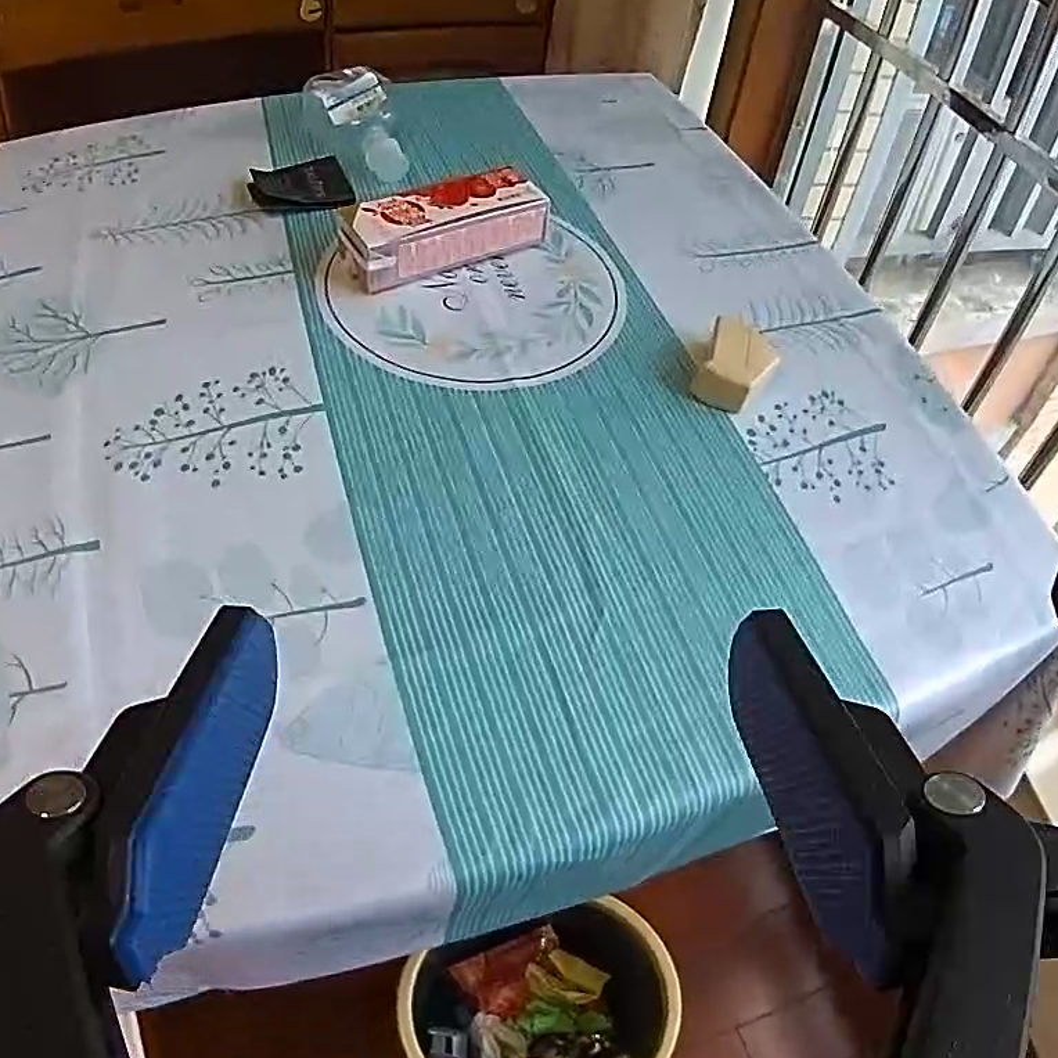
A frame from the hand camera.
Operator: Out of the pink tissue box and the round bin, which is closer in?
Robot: the pink tissue box
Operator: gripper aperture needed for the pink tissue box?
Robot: about 5.7 cm
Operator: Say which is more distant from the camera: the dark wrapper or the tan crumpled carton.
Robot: the dark wrapper
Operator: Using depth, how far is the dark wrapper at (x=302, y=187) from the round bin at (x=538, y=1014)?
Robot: about 75.5 cm
